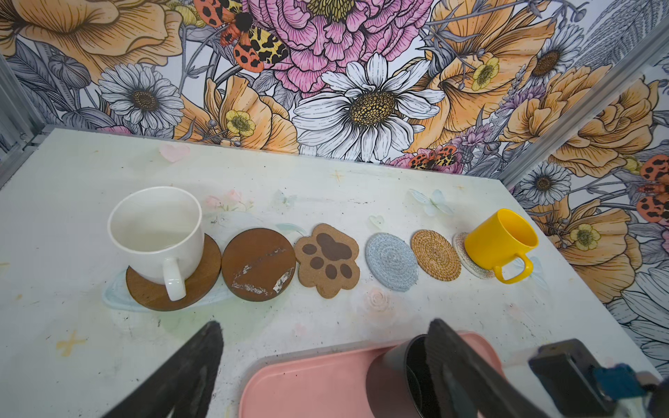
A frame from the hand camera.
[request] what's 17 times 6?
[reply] 102
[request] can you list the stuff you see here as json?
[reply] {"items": ["white mug", "yellow mug", "round brown coasters", "paw-shaped coaster", "light blue coaster", "woven tan coaster", "pink tray", "dark grey cup", "floral backdrop", "black gripper fingers"]}
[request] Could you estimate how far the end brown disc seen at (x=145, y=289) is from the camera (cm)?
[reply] The end brown disc seen at (x=145, y=289) sits about 28.9 cm away.
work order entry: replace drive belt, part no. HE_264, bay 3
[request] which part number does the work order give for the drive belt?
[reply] HE_264
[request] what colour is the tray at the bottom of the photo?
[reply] the tray is pink.
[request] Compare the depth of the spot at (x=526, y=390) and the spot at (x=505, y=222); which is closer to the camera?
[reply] It looks like the spot at (x=526, y=390) is nearer.
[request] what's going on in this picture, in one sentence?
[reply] a robot gripper's view of a pale tabletop with a row of coasters, some cups and a pink tray, in front of a floral backdrop.
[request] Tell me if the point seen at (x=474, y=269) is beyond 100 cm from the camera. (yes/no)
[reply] No.
